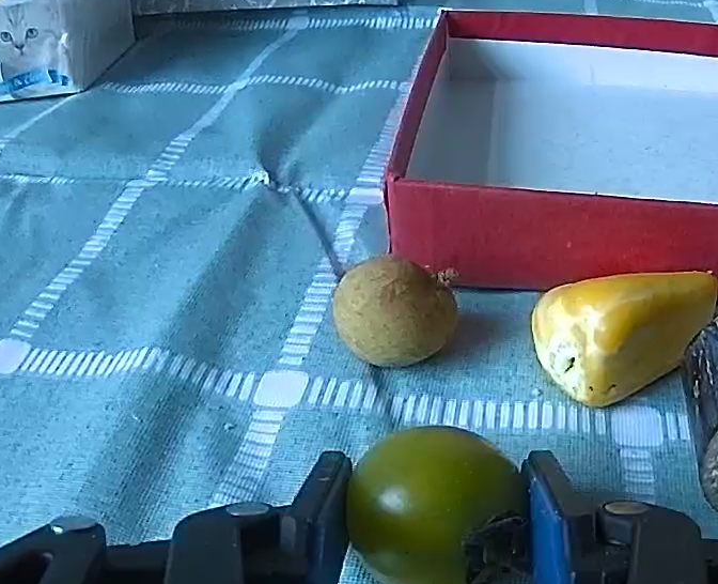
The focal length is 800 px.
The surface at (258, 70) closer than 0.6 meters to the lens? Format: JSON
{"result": true}

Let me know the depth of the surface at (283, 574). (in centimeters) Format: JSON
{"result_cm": 10.2}

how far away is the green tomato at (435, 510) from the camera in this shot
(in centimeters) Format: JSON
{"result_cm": 12.9}

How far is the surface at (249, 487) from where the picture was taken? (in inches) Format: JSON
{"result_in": 7.0}

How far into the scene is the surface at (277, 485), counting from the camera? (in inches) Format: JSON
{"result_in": 7.0}

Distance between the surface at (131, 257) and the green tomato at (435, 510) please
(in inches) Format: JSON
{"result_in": 6.6}

